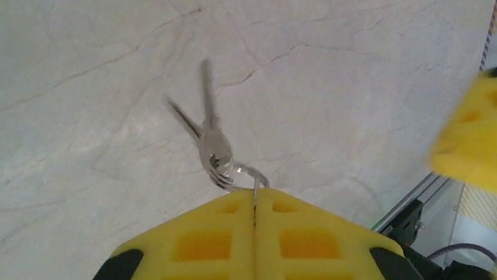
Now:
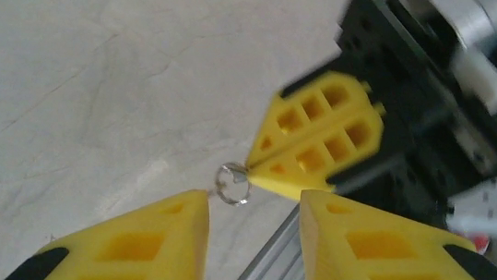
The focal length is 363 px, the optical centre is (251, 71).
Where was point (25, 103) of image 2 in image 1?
[20, 86]
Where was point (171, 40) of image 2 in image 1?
[269, 39]
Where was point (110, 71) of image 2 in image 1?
[172, 65]
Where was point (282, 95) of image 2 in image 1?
moved
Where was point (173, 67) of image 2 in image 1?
[257, 79]
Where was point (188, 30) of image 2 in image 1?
[294, 30]
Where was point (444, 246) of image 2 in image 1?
on the gripper
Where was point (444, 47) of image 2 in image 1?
out of view
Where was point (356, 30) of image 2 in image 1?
moved
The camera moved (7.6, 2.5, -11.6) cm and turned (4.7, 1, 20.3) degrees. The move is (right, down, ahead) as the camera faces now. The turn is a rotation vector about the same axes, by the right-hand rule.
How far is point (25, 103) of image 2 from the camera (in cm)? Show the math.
In image 1: (20, 86)
Lens distortion: small
Without the rotation = (20, 86) rotated by (-4.7, -1, -20.3) degrees = (33, 199)
Shift in y = 199 - 103 = 96 px
Pixels from centre = 199 - 71 = 128 px
Depth = (focal length × move down - pixels from centre × move ahead) / shift = (363 × 2.5 - 128 × (-11.6)) / 96 = (907.5 - (-1484.8)) / 96 = 2392.3 / 96 = 24.9 cm
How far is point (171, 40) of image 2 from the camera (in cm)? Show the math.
In image 1: (269, 39)
Lens distortion: small
Without the rotation = (269, 39) rotated by (-4.7, -1, -20.3) degrees = (256, 65)
Shift in x = 256 - 171 = 85 px
Pixels from centre = 256 - 251 = 5 px
Depth = (focal length × move right - pixels from centre × move ahead) / shift = (363 × 7.6 - 5 × (-11.6)) / 85 = (2758.8 - (-58)) / 85 = 2816.8 / 85 = 33.1 cm
